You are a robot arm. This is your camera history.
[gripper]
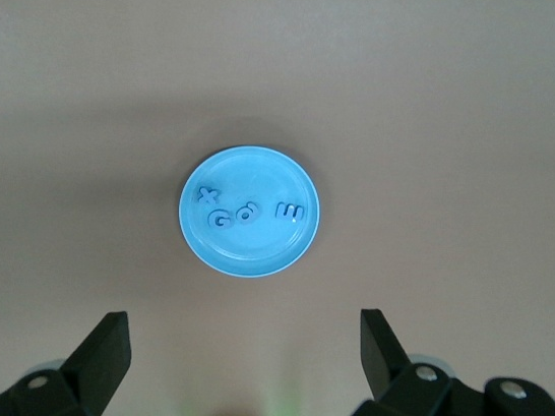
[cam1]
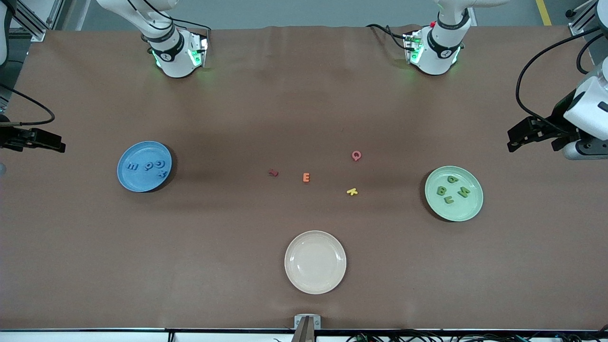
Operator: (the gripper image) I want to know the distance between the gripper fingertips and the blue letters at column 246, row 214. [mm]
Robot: 409 mm.
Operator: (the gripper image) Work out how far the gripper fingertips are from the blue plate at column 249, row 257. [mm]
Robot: 431 mm.
